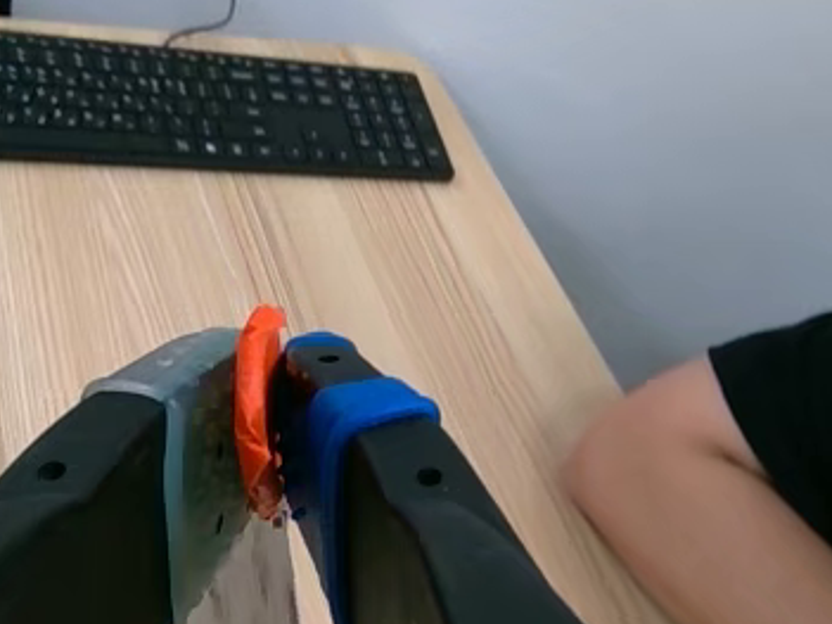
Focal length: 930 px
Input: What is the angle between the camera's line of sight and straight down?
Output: 46 degrees
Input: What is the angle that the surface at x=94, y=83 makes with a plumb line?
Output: 85 degrees
